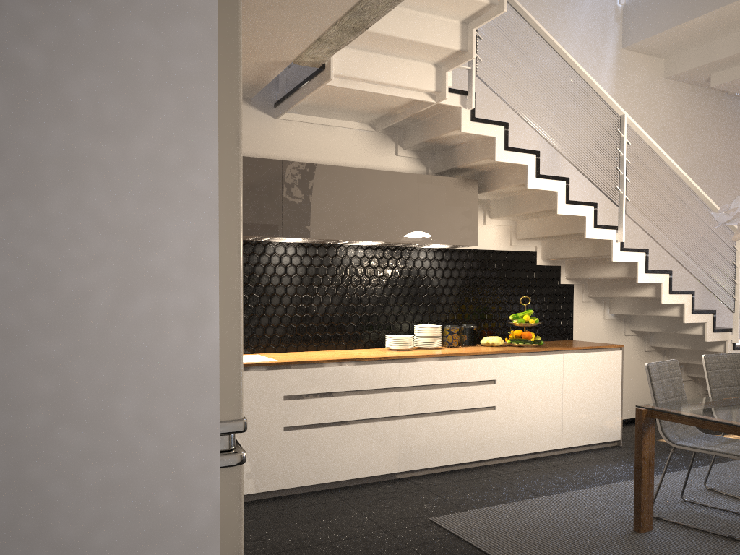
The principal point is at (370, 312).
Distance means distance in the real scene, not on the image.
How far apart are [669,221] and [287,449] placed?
11.9ft

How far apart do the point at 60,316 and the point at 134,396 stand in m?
0.08

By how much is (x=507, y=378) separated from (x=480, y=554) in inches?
76.0

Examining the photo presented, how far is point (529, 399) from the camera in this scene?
16.7 ft

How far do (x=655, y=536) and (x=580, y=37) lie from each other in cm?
461

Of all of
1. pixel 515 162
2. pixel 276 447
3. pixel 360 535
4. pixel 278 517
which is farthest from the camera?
pixel 515 162

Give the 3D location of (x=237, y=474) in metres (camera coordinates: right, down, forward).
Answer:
(-0.14, 0.17, 0.65)

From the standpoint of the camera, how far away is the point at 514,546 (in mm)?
3366

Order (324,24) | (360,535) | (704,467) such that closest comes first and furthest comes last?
(324,24)
(360,535)
(704,467)

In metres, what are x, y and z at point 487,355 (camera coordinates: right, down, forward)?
(0.90, 0.33, 4.92)

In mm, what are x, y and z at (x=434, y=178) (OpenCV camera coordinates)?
(498, -1036, 4927)

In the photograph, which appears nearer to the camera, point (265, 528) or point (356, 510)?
point (265, 528)

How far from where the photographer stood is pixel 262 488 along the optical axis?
13.5 feet

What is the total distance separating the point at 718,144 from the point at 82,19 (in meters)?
7.89

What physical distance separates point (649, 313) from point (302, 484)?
3.62 m

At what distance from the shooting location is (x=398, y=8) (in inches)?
147

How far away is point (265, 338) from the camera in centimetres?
470

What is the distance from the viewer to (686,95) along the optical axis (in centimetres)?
675

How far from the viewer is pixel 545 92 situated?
15.2 ft

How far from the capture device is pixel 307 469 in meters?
4.25

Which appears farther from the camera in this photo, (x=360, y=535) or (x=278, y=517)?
(x=278, y=517)

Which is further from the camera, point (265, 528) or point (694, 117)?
point (694, 117)

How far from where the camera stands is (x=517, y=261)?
576cm
